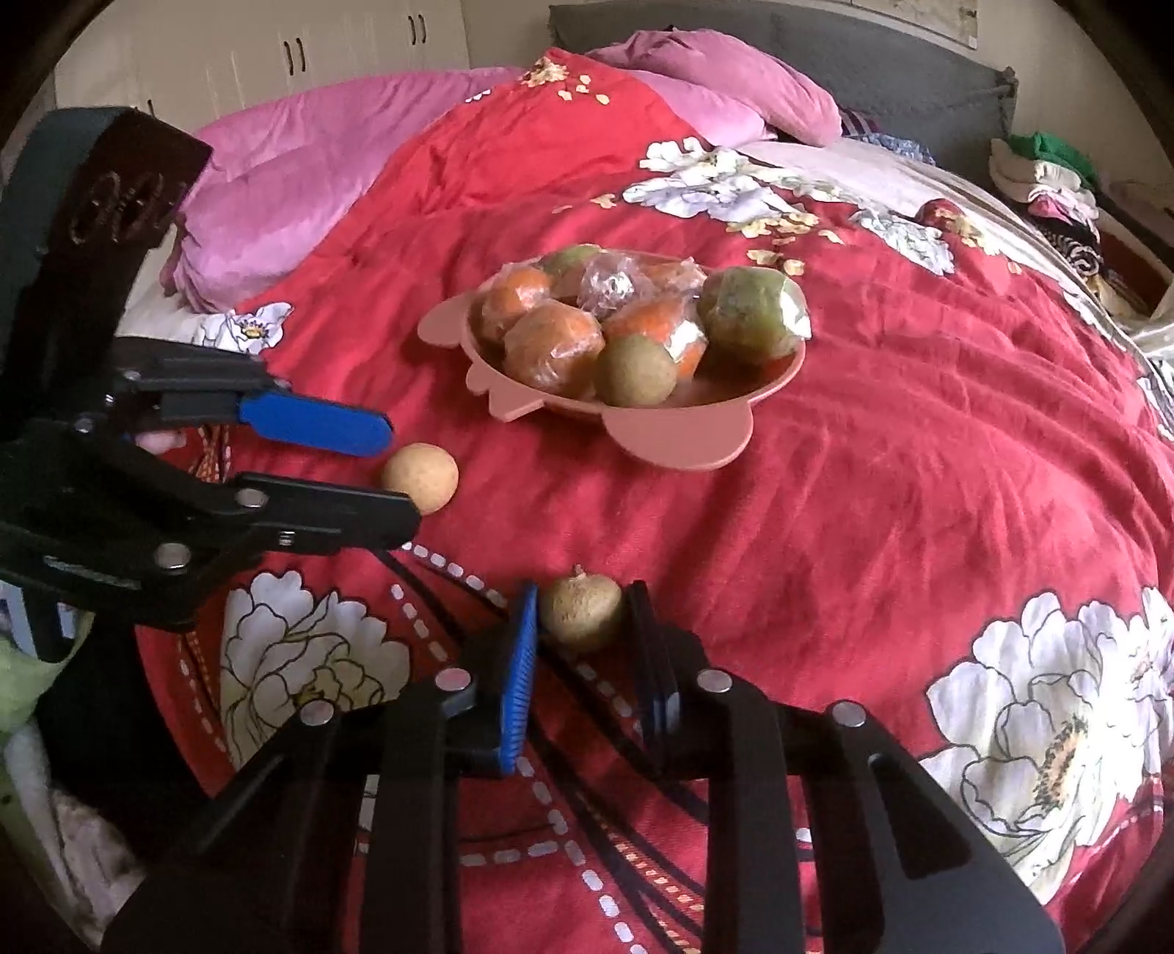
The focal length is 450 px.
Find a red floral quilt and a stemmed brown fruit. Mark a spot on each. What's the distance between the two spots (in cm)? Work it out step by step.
Red floral quilt: at (918, 478), depth ≈ 12.1 cm
Stemmed brown fruit: at (582, 613), depth ≈ 10.9 cm
Difference across the image ≈ 11.8 cm
Depth difference = 12.1 − 10.9 = 1.2 cm
Total distance = √(difference across the image² + depth difference²) = √(11.8² + 1.2²) = 11.9 cm
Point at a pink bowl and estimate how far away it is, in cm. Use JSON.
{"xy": [665, 434], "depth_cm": 13.3}
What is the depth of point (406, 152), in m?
0.32
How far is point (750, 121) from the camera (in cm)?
61.4
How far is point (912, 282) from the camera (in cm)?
21.4
